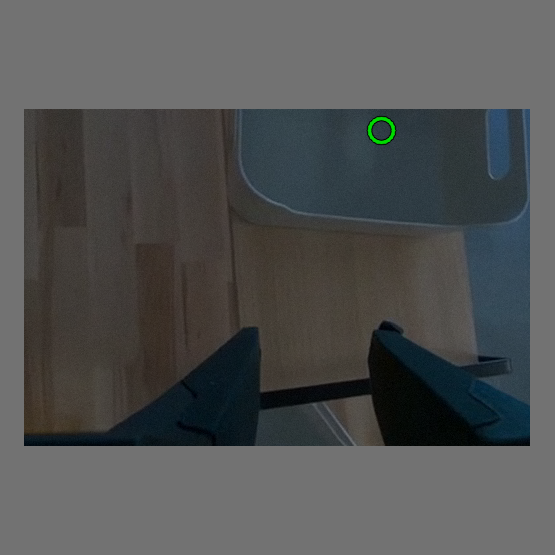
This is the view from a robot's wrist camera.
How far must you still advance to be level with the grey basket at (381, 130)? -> About 271 mm
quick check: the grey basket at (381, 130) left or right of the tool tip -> Right
